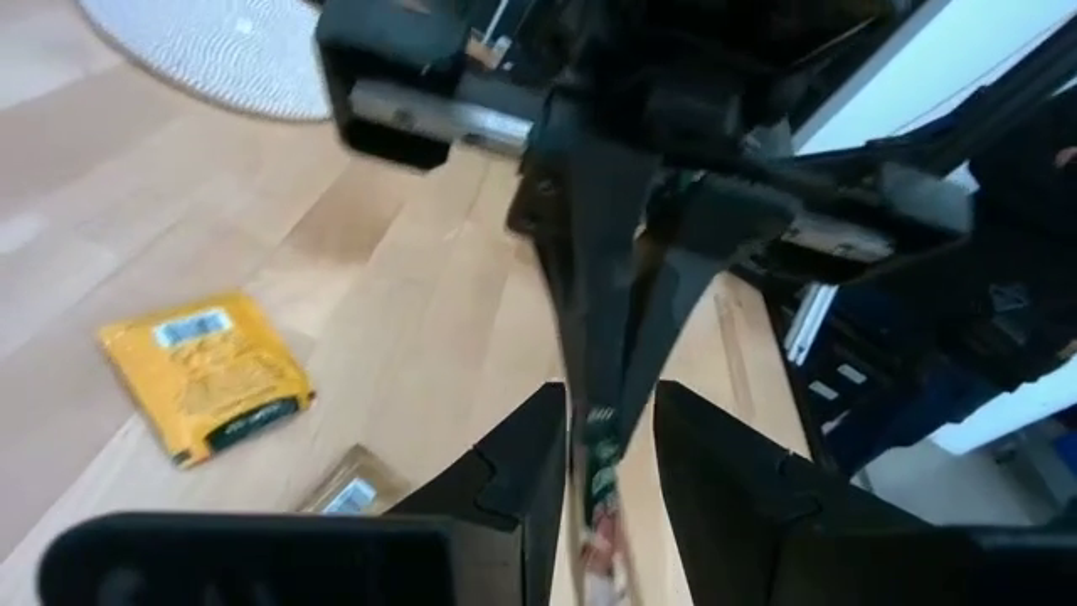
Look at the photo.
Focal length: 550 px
In the robot's view, is the orange pack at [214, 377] narrower than 4.4cm?
Answer:
no
camera frame: the location of the orange pack at [214, 377] relative to the barcode at [207, 322], as left/right, up/down, forward/back distances? I need it in cm.
Answer:
1.2cm to the right, then 2.5cm down, then 1.5cm back
